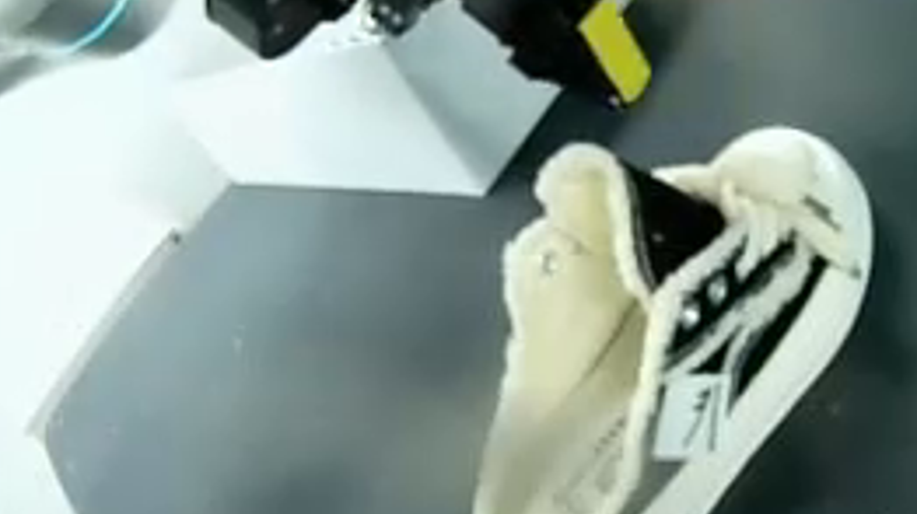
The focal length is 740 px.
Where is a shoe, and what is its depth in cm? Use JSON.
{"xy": [680, 302], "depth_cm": 26.4}
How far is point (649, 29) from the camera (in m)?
0.57
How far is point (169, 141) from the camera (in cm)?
143.7
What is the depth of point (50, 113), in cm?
120.7
